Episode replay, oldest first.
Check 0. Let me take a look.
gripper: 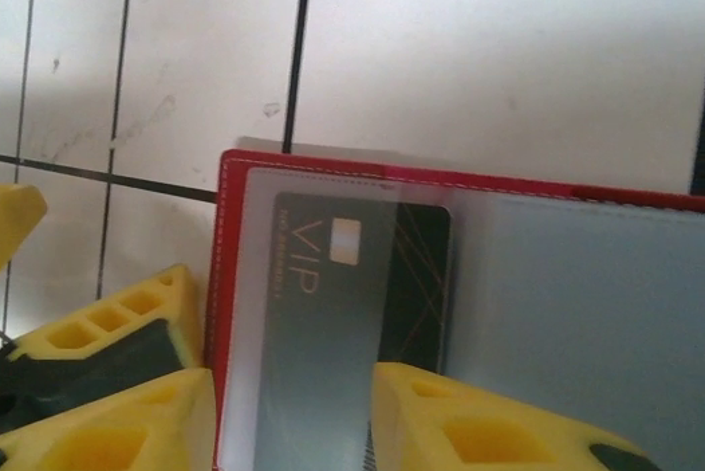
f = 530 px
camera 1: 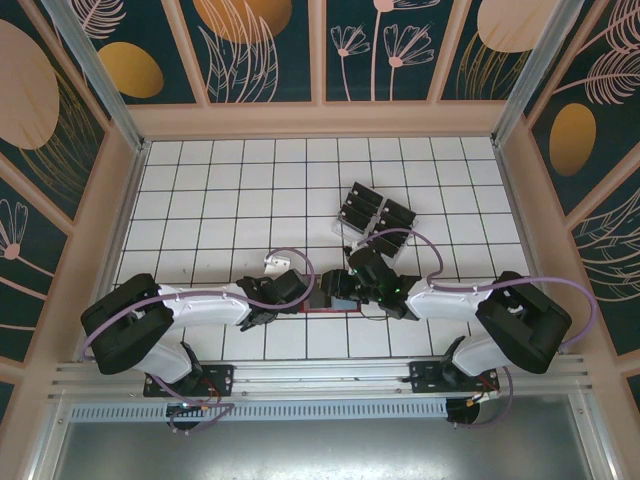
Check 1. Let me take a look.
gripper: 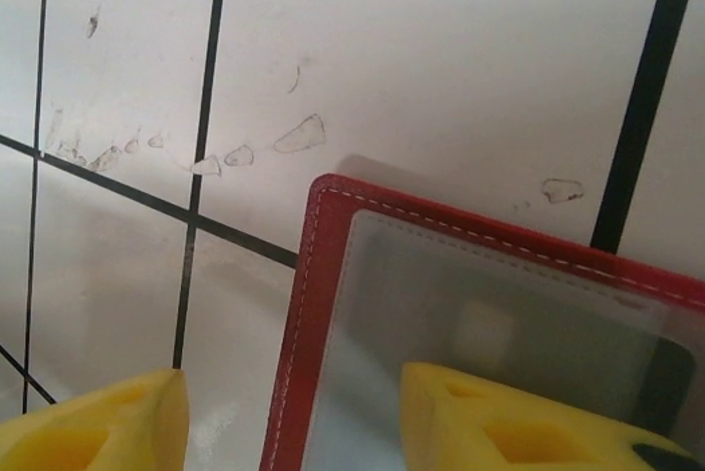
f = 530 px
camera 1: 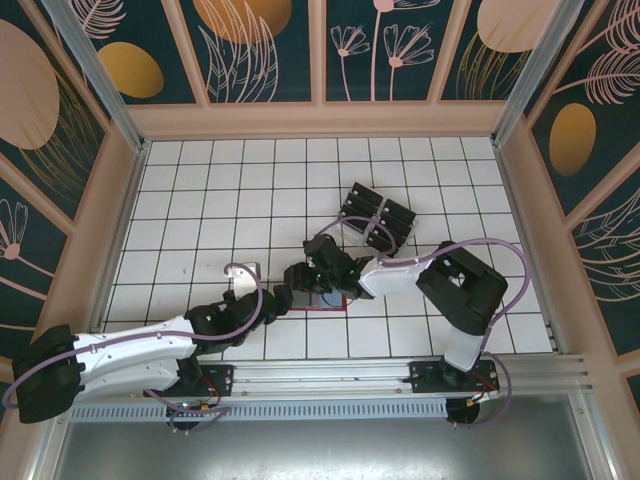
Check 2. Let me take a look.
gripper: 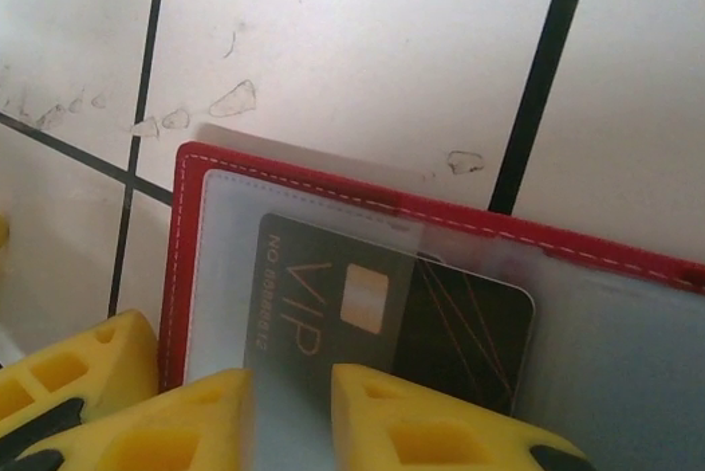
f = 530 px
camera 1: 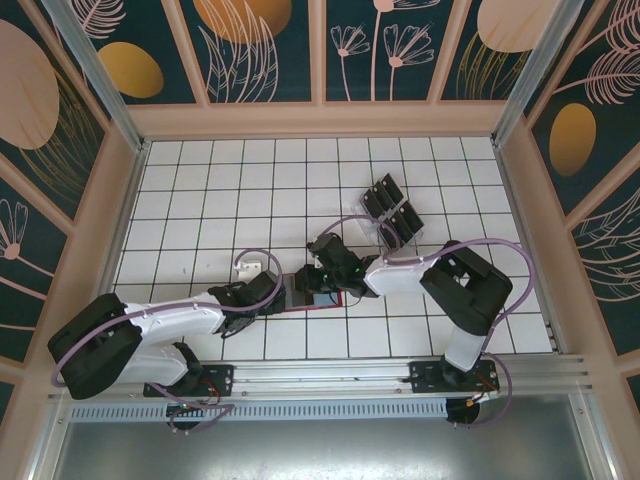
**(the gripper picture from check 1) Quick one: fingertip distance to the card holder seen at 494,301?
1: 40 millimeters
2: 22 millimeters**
1

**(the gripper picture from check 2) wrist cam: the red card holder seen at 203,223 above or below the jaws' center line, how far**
12 millimeters up

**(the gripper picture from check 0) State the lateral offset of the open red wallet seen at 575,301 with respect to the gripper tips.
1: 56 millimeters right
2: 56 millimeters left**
1

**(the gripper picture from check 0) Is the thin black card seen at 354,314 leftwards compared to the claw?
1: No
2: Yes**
1

